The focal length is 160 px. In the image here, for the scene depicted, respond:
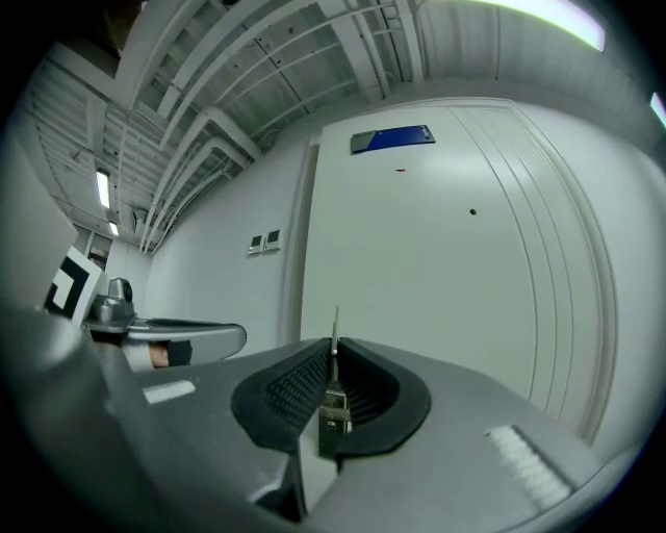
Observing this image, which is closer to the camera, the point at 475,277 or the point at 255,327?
the point at 475,277

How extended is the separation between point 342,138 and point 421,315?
0.621 metres

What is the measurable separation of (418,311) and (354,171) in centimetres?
40.9

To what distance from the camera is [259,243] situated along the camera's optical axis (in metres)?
0.608

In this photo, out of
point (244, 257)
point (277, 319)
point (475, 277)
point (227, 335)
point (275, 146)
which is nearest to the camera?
point (227, 335)

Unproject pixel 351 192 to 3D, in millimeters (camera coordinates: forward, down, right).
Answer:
(405, -195, 41)

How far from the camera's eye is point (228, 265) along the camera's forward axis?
67.7cm

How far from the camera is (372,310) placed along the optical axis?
30.3 cm

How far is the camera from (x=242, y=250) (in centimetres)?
65.3

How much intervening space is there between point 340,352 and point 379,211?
33.6cm

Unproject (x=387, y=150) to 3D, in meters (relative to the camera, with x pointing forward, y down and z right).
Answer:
(0.407, -0.346, 0.157)

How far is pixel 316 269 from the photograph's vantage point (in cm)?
37.3

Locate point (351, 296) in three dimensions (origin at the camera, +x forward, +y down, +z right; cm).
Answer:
(32.6, 6.8, 3.2)

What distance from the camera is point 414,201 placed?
33.5 centimetres

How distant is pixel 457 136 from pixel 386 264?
1.595 feet

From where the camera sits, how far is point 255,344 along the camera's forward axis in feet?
1.575

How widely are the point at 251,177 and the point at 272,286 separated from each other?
31.30 inches

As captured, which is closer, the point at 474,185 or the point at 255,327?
the point at 474,185

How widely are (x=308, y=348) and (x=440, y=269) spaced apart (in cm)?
29.7

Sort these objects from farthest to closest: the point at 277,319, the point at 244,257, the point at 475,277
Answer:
the point at 244,257
the point at 277,319
the point at 475,277

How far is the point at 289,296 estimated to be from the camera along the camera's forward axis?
0.464 m

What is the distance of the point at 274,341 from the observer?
0.450 meters
